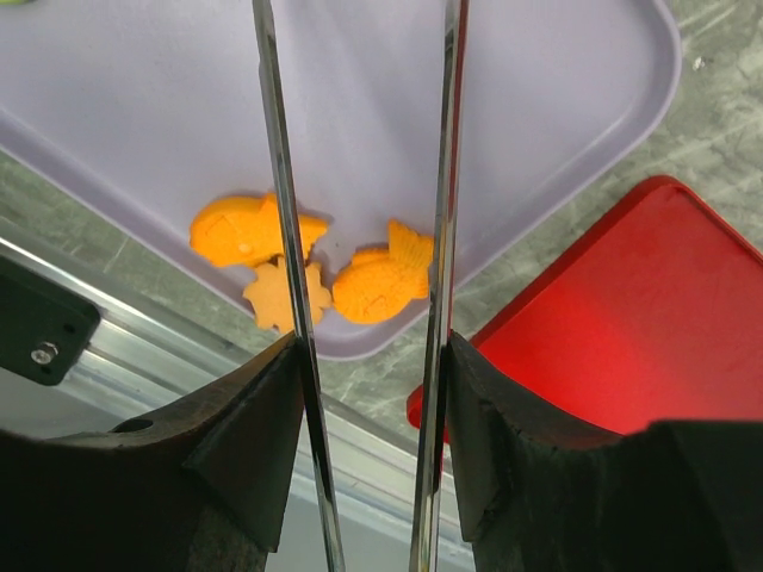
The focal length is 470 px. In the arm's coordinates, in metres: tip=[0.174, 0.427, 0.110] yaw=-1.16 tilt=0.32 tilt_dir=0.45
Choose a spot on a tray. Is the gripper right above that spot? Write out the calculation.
Tray: pixel (131, 104)
Where the gripper would land: (383, 223)
Offset right in the image ≈ -0.106 m
Offset up in the image ≈ 0.056 m
Image right, in the arm's axes = (cos(yaw), sin(yaw)) = (cos(-1.16), sin(-1.16)) = (0.399, -0.917)
Image up, in the arm's axes = (-sin(yaw), cos(yaw)) = (0.917, 0.399)
Move = offset right × image right + offset up × image up = -0.106 × (0.399, -0.917) + 0.056 × (0.917, 0.399) = (0.009, 0.120) m
Target = tip + move = (0.174, 0.427) + (0.009, 0.120) = (0.183, 0.547) m
Length of the move = √(0.009² + 0.120²) = 0.120 m
Lined up (within 0.02 m)? 0.120 ≥ 0.02, so no
